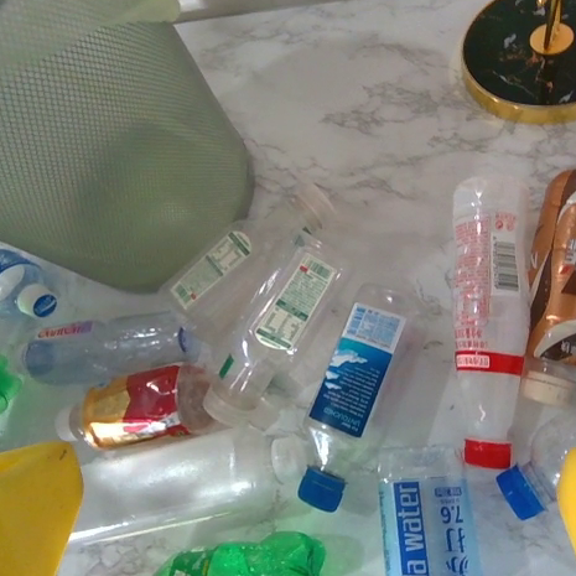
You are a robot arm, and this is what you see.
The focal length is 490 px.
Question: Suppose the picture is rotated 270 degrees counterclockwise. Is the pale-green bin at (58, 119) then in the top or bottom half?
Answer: top

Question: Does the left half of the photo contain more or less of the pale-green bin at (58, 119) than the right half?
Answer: more

